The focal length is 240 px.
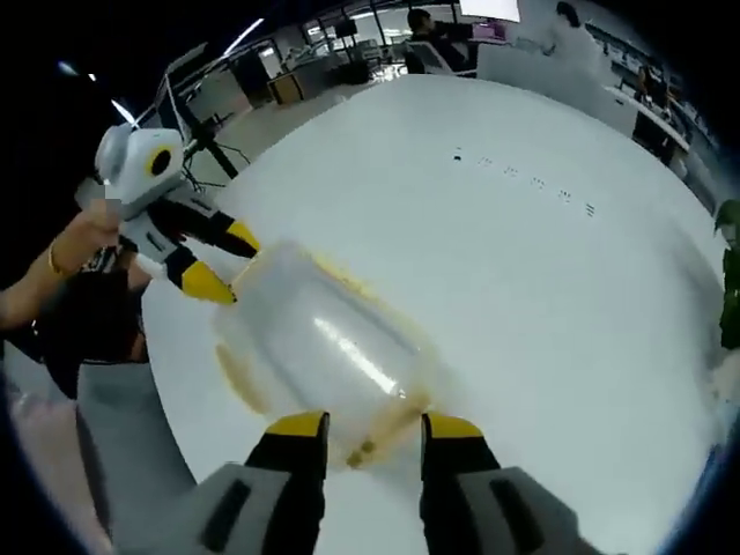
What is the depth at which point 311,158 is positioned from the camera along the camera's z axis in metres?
0.416

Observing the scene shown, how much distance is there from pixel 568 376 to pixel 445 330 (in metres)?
0.125

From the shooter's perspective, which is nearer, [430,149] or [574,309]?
[574,309]

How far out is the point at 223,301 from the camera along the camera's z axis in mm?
167

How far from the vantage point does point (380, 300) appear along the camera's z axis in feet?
0.771

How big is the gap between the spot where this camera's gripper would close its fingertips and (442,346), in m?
0.088

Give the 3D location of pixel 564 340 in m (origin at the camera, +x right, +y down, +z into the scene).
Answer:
(0.174, 0.040, 0.167)

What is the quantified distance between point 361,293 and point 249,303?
149 millimetres

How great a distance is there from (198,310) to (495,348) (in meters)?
0.394

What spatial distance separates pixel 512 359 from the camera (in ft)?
0.579

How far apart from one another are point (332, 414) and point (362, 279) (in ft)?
0.448

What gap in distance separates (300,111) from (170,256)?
3753 mm

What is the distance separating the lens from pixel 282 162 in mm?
449

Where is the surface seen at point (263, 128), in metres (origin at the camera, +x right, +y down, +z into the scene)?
(-1.610, -2.481, 2.715)

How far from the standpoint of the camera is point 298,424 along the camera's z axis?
3.55 inches

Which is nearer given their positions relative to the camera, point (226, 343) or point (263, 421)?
point (263, 421)

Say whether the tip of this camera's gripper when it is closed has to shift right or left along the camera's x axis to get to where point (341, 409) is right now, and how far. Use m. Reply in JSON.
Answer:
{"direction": "left", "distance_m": 0.038}

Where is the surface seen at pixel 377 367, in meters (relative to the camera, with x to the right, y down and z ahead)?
(0.005, 0.062, 0.206)

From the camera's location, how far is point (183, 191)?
0.580 ft

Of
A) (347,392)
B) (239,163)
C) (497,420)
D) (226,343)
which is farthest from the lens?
(239,163)

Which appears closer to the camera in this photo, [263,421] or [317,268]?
[263,421]

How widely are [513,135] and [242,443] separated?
612mm

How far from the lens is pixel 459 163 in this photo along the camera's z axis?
0.303m

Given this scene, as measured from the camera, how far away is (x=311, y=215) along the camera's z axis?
0.323 m

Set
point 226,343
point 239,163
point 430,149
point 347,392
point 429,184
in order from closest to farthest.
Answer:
1. point 347,392
2. point 226,343
3. point 429,184
4. point 430,149
5. point 239,163

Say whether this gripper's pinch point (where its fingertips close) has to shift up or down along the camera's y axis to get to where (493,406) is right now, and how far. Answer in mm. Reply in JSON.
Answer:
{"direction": "down", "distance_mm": 33}

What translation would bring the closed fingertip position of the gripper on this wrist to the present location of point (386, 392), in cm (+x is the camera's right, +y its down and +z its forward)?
(0.1, 2.6, 6.6)
